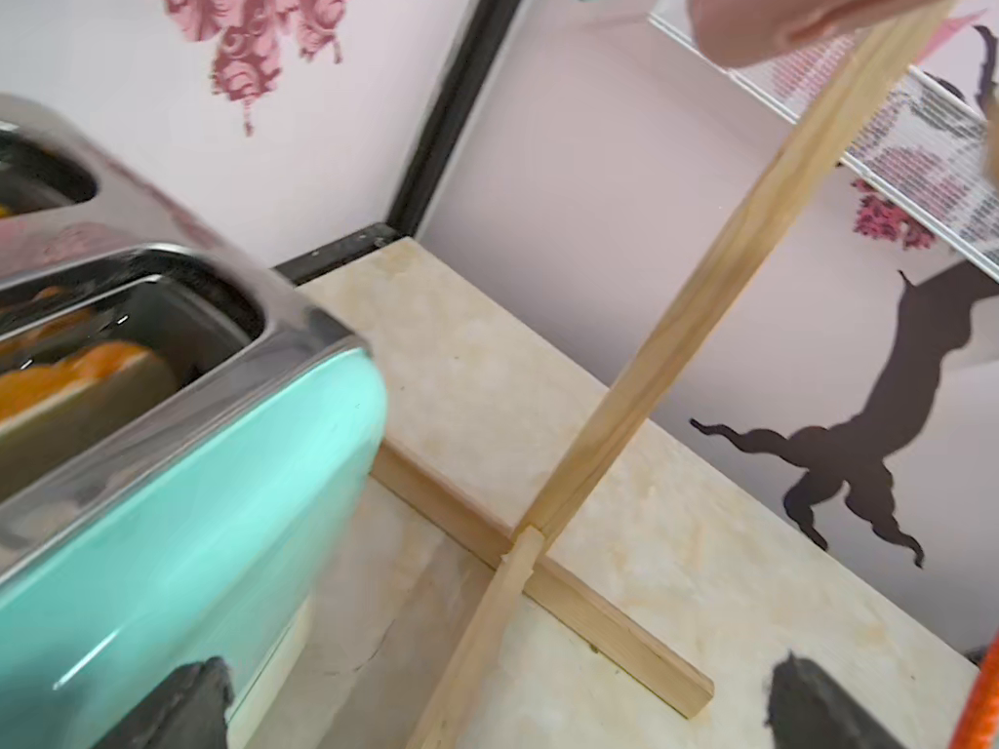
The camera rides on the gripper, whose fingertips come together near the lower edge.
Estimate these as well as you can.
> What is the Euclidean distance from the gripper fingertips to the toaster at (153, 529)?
The distance from the fingertips to the toaster at (153, 529) is 67 millimetres.
